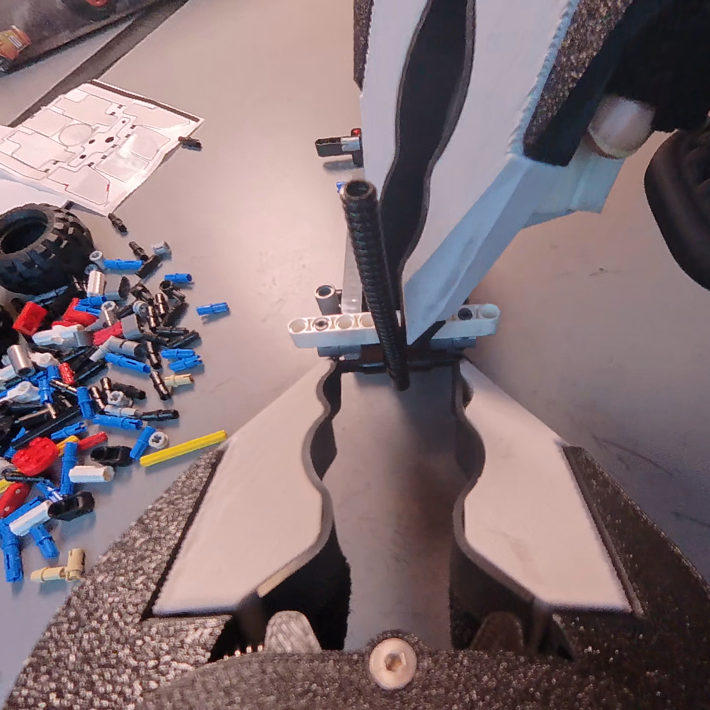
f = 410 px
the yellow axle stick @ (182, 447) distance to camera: 19.4 cm.
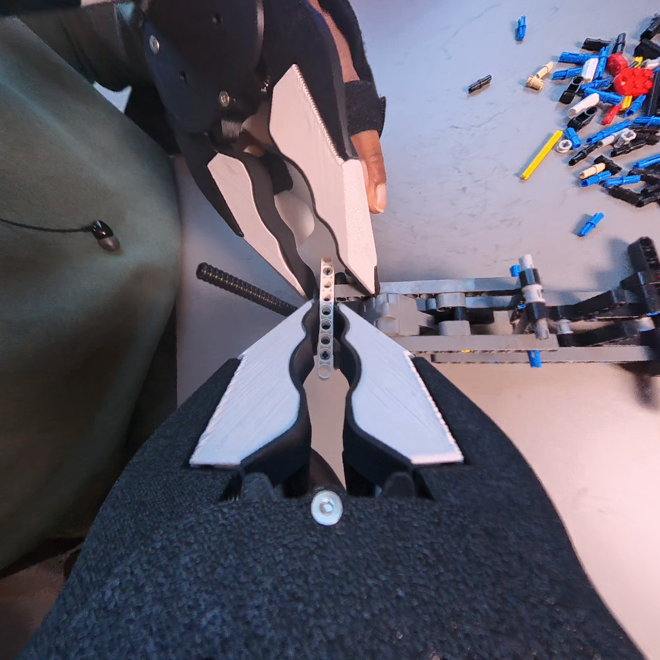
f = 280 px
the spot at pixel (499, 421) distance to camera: 17.0 cm.
